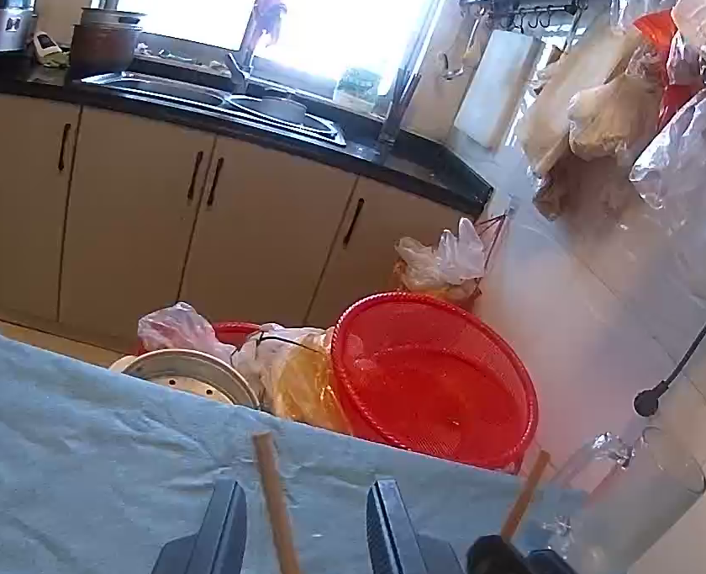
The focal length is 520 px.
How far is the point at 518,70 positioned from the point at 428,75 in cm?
43.4

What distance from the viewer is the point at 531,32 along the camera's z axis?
1.243m

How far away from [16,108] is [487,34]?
1.390 meters

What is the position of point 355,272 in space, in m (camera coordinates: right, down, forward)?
(0.008, -0.040, 1.389)

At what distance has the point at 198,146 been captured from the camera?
3.961 feet

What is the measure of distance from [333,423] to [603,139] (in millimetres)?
614

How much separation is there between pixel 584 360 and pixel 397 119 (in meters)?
1.119

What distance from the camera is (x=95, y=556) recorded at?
258 mm

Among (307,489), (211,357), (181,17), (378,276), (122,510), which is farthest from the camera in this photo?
(181,17)

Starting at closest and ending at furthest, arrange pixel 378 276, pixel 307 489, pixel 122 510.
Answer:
pixel 122 510 → pixel 307 489 → pixel 378 276

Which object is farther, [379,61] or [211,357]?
[379,61]

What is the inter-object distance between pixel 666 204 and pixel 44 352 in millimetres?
678

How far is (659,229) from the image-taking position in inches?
26.75

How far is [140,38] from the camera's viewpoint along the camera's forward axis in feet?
5.237

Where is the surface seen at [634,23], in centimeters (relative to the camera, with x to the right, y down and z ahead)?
(41.9, -40.3, 61.1)

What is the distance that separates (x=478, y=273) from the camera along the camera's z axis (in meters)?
1.118

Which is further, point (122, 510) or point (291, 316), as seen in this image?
point (291, 316)

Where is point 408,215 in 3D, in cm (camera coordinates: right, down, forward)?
(14.3, -18.5, 132.9)

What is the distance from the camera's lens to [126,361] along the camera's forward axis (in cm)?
70.5

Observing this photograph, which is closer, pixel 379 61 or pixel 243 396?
pixel 243 396

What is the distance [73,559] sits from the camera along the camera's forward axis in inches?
9.82

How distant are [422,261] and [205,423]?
2.732 ft

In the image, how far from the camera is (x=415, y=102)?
65.79 inches
